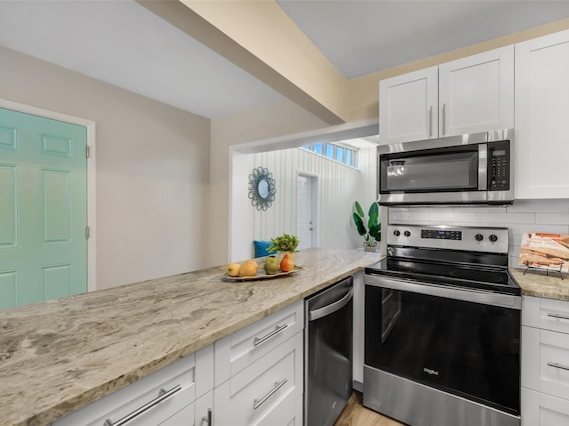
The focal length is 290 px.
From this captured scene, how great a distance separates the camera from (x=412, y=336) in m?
1.74

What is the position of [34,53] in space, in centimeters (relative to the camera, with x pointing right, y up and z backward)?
(-194, 124, -217)

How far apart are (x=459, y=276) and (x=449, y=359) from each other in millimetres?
464

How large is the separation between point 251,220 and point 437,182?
103 inches

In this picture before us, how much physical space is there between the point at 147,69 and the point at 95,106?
639 mm

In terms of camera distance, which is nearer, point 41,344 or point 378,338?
point 41,344

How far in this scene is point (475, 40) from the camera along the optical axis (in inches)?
83.6

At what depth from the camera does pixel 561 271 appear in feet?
5.80

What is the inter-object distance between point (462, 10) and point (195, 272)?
7.42 feet

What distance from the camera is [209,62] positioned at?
237 cm

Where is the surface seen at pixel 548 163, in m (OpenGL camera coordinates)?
(1.50, 0.28, -1.71)

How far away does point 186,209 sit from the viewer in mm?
3484

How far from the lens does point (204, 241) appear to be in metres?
3.73

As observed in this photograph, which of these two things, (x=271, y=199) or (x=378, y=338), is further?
(x=271, y=199)

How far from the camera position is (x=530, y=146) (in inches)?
68.7

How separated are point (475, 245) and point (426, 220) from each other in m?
0.36

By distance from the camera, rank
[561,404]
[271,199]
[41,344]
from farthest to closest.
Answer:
[271,199] → [561,404] → [41,344]

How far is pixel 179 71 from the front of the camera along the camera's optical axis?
2498mm

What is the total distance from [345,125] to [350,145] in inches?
190

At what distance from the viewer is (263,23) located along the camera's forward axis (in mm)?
1594

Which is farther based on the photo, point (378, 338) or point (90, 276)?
point (90, 276)

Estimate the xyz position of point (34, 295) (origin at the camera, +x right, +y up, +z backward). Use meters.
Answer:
(-1.99, -0.66, -2.22)

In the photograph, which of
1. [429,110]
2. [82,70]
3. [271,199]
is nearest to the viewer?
[429,110]
